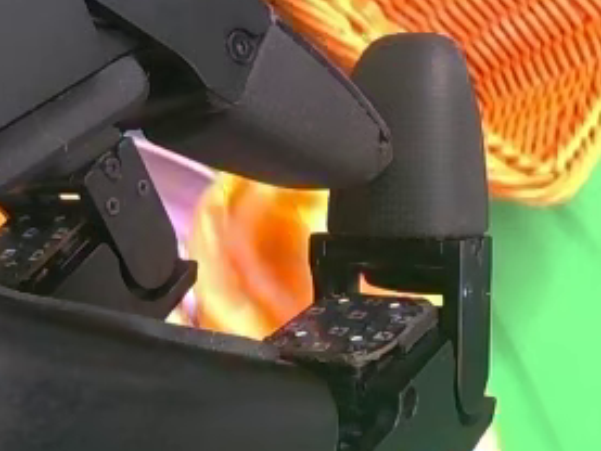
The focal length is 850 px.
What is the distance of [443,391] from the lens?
0.468 ft

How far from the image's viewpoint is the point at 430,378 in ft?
0.46

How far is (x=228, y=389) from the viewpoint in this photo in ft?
0.31

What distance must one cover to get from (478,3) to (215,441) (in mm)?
377

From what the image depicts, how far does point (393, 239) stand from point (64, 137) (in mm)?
72

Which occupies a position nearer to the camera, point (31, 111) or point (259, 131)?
point (31, 111)

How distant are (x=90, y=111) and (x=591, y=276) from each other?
0.33 m

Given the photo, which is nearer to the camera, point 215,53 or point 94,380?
point 94,380

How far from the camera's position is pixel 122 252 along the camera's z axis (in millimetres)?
155

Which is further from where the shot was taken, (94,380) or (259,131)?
(259,131)

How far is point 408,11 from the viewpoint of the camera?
17.69 inches

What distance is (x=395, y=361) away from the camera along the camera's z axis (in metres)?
0.14

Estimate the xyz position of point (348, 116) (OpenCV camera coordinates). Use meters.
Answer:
(0.008, -0.017, 0.133)

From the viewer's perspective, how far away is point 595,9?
1.275ft

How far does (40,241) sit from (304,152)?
0.06 meters

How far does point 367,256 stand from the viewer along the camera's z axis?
0.16m

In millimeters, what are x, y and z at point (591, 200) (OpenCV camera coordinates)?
(150, -13, 430)

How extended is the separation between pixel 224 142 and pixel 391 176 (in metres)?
0.04

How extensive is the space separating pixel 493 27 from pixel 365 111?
0.31m

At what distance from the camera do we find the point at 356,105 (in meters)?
0.14

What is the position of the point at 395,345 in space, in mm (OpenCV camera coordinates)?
(16, 20, 138)
